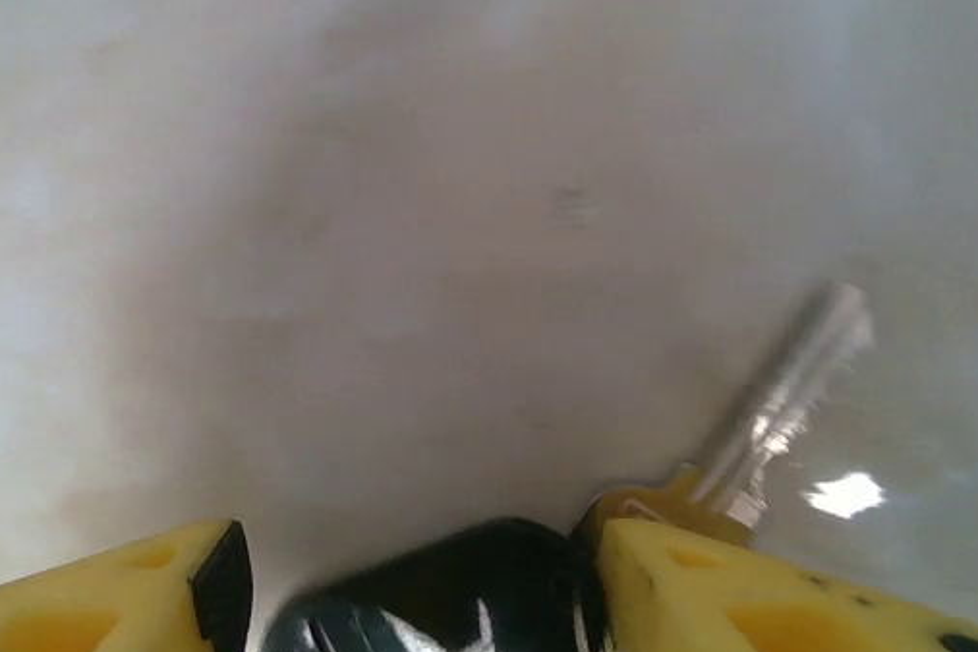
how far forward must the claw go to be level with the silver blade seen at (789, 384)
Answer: 0.2 in
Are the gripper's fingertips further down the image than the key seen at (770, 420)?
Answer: yes
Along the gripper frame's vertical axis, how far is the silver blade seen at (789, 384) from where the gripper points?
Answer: up: 0.8 in
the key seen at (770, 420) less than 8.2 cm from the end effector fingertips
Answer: yes
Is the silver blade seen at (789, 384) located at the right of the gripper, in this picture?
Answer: yes
